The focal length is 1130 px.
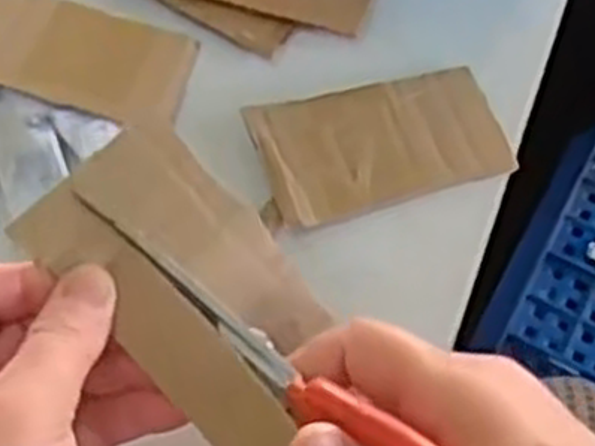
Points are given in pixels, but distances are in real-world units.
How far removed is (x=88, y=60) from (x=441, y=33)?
15.4 centimetres

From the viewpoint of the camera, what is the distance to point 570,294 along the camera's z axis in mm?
864

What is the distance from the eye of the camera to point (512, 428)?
0.974 feet

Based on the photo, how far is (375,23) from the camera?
1.650 ft

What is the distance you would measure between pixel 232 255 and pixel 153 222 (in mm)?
26

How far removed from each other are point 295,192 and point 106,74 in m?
0.104

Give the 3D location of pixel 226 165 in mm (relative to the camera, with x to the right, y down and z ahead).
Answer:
(-29, -23, 462)

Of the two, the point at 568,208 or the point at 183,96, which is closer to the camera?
the point at 183,96

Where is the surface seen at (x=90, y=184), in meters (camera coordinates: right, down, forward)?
(-0.061, -0.011, 0.337)

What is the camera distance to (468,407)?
11.96 inches

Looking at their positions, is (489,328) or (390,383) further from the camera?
(489,328)

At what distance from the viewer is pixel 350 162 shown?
458mm

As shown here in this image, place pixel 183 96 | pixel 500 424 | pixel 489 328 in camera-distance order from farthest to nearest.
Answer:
1. pixel 489 328
2. pixel 183 96
3. pixel 500 424

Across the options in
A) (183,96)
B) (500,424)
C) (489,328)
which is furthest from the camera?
(489,328)

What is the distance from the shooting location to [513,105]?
1.611 feet

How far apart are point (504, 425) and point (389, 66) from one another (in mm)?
232

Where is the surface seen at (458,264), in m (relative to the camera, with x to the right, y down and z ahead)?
(0.062, 0.016, 0.431)

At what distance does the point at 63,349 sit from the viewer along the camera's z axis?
0.307m

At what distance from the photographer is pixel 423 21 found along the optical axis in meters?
0.503

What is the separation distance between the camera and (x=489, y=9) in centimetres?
50.8

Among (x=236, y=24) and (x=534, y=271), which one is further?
(x=534, y=271)

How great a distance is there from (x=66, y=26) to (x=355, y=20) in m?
0.126

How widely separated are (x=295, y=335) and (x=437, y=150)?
14.5 cm
